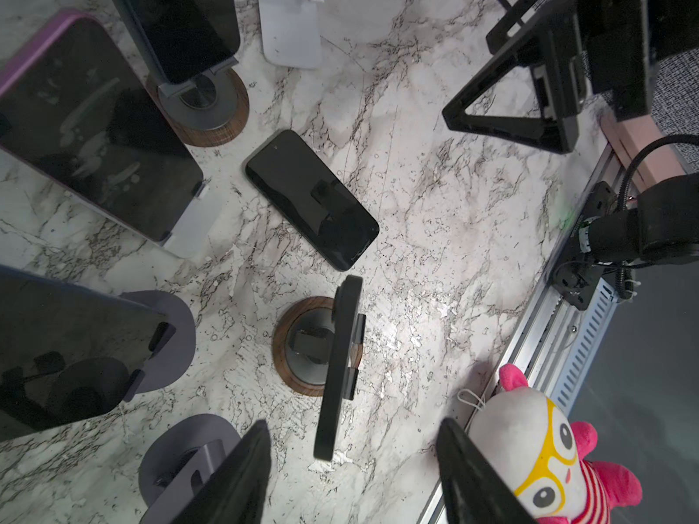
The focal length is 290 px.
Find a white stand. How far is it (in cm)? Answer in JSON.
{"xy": [301, 39], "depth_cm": 33.4}
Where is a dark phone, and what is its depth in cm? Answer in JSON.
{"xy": [190, 29], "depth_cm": 21.5}
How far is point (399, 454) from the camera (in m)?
0.32
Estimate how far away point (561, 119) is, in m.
0.15
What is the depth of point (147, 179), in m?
0.21
